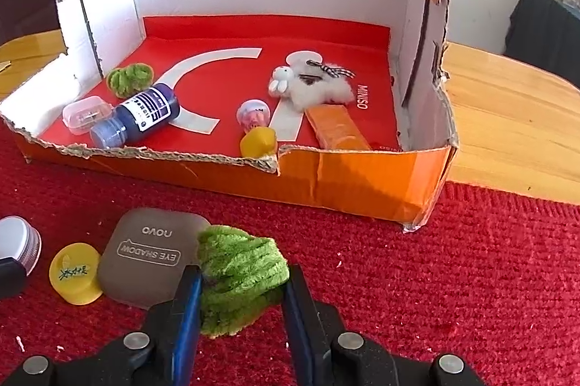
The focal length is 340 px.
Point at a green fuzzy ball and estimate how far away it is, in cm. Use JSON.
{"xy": [241, 279], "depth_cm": 10.5}
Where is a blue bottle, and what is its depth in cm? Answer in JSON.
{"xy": [139, 115], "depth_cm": 19.4}
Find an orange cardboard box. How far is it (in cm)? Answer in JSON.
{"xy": [353, 183], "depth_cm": 13.2}
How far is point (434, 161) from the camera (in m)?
0.119
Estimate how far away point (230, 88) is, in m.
0.254
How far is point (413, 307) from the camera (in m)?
0.129
